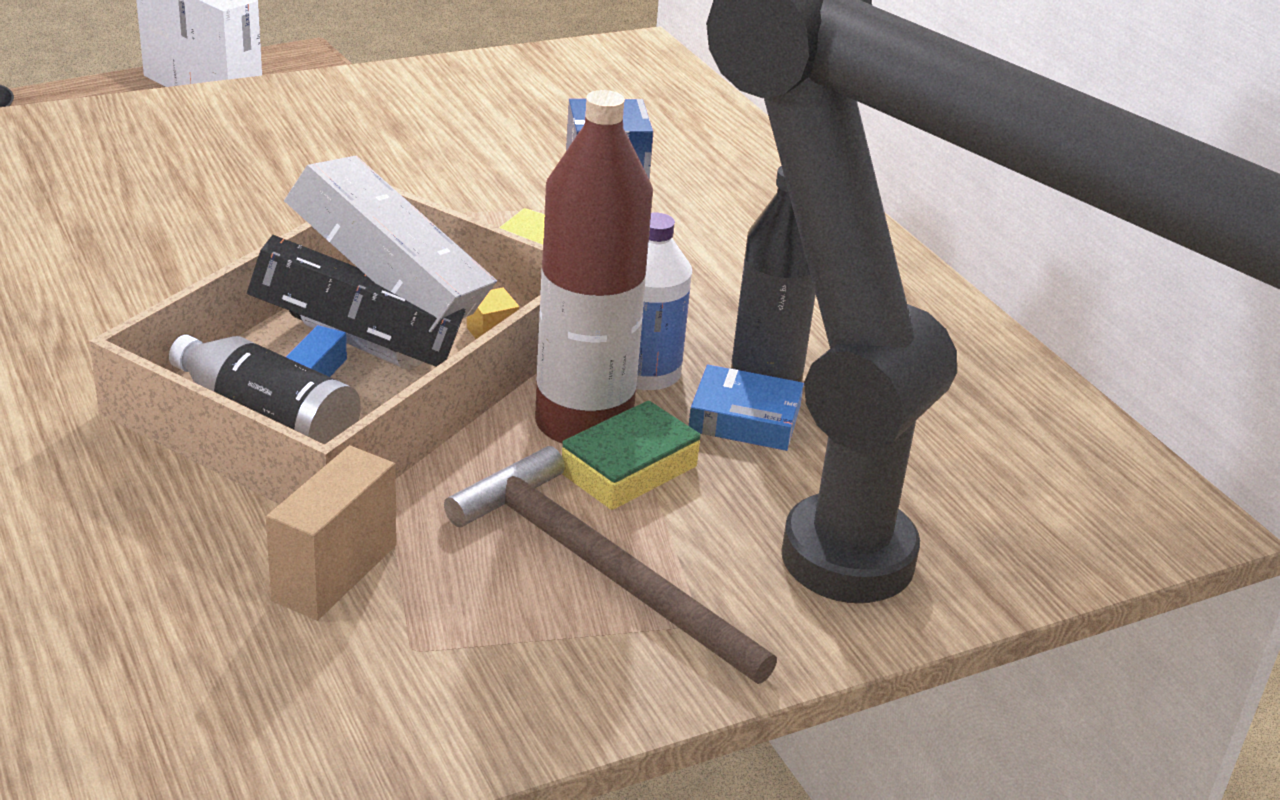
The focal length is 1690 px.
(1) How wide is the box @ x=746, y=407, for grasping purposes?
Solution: 0.09 meters
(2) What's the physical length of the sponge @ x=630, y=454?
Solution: 0.11 meters
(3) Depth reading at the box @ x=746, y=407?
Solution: 1.50 meters
